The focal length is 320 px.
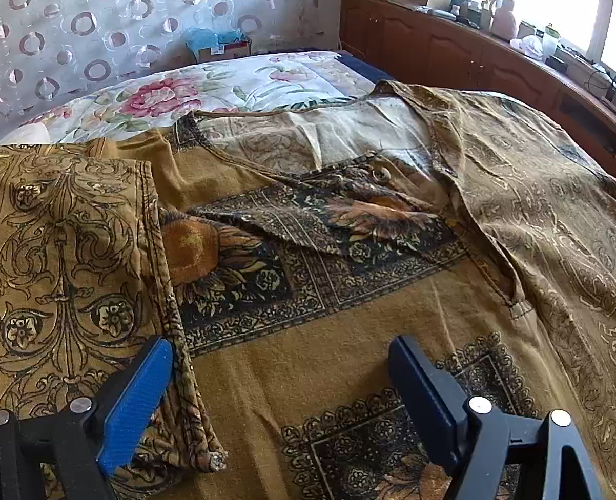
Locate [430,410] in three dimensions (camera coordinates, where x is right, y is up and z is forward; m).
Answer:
(0.035, -0.044, 0.076)

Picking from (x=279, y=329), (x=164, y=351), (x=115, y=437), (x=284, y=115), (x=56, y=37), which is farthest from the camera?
(x=56, y=37)

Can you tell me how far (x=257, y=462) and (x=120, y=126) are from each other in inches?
35.02

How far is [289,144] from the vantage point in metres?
0.195

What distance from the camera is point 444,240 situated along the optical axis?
0.148m

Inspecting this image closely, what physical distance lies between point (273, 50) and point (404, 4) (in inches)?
31.08

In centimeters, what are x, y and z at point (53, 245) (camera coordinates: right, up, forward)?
(-11.1, 0.3, 10.7)

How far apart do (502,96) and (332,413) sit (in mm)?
393

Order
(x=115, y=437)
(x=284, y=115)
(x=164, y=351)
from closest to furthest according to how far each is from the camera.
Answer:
(x=115, y=437), (x=164, y=351), (x=284, y=115)

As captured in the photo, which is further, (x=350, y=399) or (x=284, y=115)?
(x=284, y=115)

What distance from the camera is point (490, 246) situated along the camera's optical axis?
0.466ft

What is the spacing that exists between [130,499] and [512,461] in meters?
0.119

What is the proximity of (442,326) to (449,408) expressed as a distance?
5.5cm

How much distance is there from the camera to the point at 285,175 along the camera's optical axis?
176 mm

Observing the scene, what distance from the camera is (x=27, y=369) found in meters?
0.080

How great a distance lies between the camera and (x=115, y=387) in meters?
0.071

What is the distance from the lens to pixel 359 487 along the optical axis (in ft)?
0.273

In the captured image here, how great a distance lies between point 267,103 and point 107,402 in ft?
2.728

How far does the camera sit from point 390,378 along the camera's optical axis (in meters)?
0.106

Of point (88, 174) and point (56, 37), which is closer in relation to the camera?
point (88, 174)

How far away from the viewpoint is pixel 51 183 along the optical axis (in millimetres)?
117

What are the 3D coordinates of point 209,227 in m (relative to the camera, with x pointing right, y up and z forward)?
(-0.044, 0.010, 0.138)

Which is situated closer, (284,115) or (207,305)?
(207,305)
